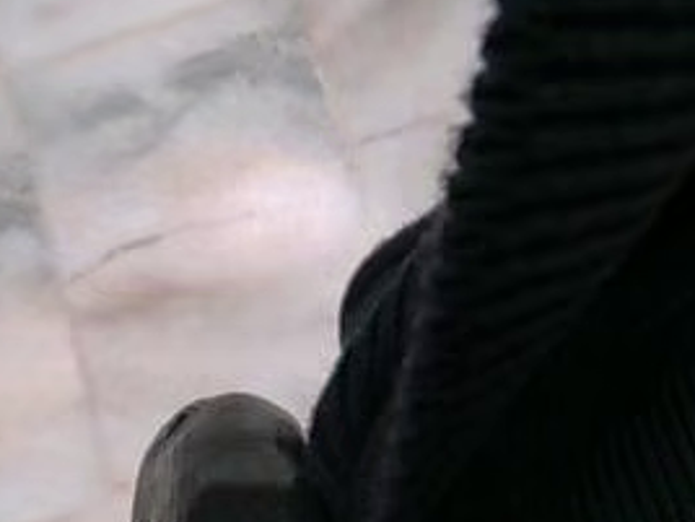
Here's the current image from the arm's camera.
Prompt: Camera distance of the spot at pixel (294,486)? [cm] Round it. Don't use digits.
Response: Seven centimetres.

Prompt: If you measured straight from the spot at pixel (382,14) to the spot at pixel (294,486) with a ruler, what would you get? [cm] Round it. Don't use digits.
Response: Eighty-six centimetres.

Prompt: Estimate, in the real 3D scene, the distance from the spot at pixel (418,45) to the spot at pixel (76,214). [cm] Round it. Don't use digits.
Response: Thirty-two centimetres.

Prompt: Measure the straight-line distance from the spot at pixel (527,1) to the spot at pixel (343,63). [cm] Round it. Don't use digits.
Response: Eighty-four centimetres.

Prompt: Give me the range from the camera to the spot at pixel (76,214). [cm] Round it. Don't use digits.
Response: Ninety-one centimetres.

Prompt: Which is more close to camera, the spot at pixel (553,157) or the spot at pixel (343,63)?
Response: The spot at pixel (553,157).

